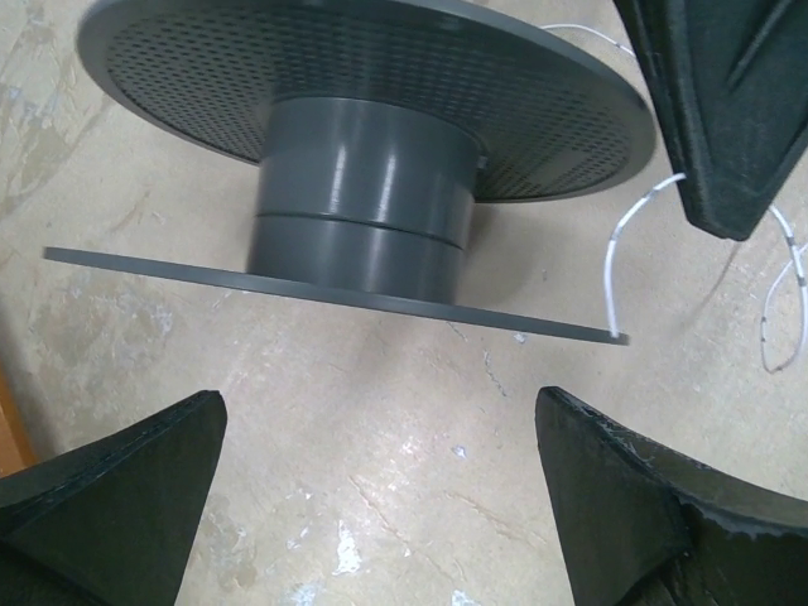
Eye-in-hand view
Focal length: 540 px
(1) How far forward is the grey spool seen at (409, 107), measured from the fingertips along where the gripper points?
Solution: around 2.8 in
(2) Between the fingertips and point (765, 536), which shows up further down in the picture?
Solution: point (765, 536)
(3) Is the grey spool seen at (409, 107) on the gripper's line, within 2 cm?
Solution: no
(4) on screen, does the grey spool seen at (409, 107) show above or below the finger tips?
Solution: above
